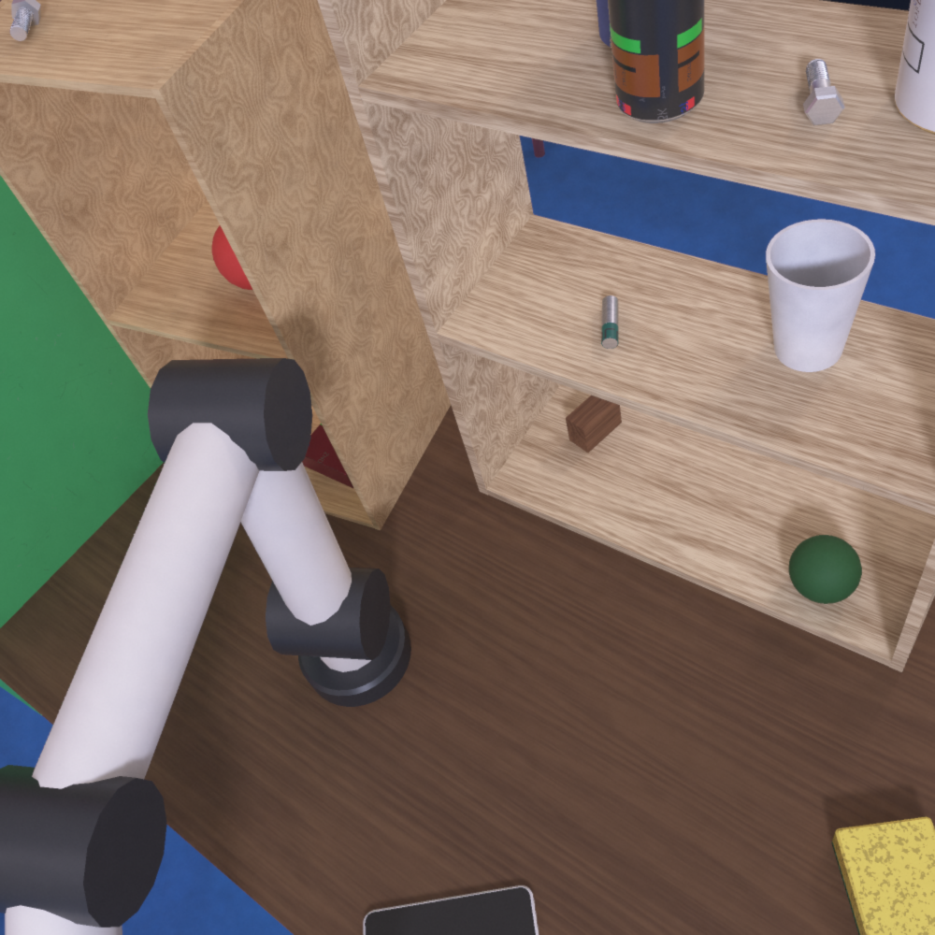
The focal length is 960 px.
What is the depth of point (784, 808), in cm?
81.7
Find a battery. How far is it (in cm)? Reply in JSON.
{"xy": [610, 322], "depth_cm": 81.3}
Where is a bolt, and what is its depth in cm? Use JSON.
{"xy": [822, 95], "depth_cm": 53.5}
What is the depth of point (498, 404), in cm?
101.6
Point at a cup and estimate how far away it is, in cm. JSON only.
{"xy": [810, 309], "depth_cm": 69.5}
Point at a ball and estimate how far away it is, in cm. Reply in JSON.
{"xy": [825, 568], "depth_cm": 86.1}
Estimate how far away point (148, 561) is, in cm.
63.3
